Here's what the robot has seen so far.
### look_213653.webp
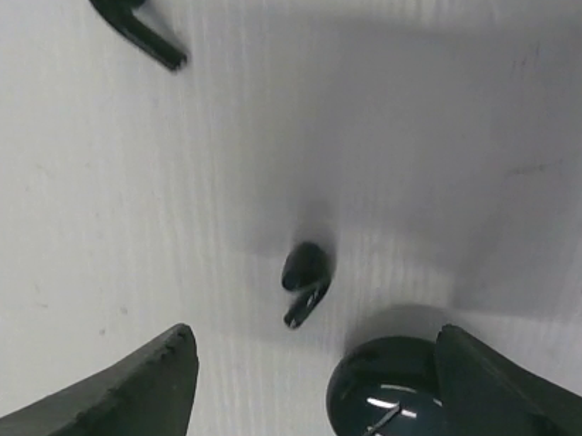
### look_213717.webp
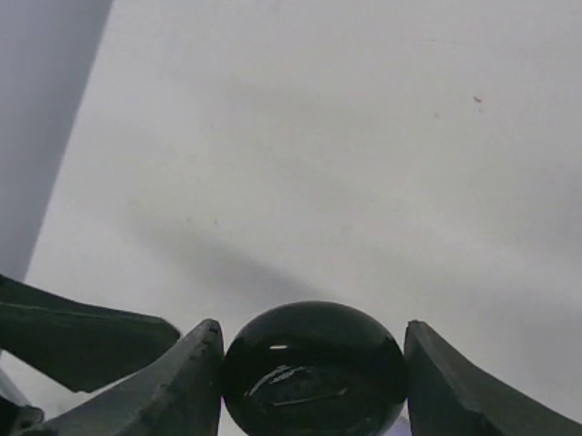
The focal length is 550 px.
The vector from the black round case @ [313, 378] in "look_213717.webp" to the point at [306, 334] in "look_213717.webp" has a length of 1.1 centimeters.
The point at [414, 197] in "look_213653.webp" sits 14.7 centimeters from the camera.
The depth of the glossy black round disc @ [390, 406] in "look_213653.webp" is 15.1 centimeters.
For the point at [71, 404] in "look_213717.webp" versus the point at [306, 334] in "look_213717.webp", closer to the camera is the point at [306, 334] in "look_213717.webp".
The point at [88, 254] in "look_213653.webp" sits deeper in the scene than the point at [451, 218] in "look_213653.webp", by 5.1 centimeters.
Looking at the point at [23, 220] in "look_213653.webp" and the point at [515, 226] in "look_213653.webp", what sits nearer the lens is the point at [515, 226] in "look_213653.webp".
